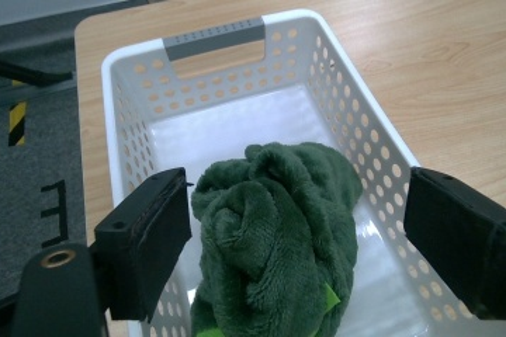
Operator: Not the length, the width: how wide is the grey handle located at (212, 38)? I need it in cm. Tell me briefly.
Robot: To grasp the grey handle located at (212, 38), the gripper must open about 1.6cm.
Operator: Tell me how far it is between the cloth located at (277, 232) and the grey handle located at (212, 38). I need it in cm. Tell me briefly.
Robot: The distance from the cloth located at (277, 232) to the grey handle located at (212, 38) is 16.9cm.
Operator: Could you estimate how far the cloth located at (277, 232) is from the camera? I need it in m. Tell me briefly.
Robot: The depth of the cloth located at (277, 232) is 0.135m.
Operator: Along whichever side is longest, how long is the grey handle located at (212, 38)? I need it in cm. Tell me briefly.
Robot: The real-world length of the grey handle located at (212, 38) comes to approximately 7.9cm.
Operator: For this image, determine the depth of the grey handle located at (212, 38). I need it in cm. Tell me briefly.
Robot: The distance between the lens and the grey handle located at (212, 38) is 23.5cm.
